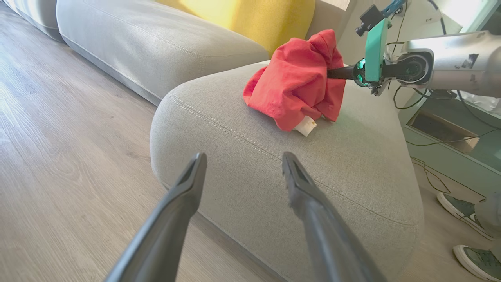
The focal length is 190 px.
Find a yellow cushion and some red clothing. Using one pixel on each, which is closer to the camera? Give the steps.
Yellow cushion: pixel (270, 20), depth ≈ 95.3 cm
Red clothing: pixel (291, 92), depth ≈ 29.1 cm
Depths: 29.1 < 95.3
Closer to the camera: red clothing
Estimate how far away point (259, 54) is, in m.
0.92
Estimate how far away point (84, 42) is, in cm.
92.7
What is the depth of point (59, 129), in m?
0.65
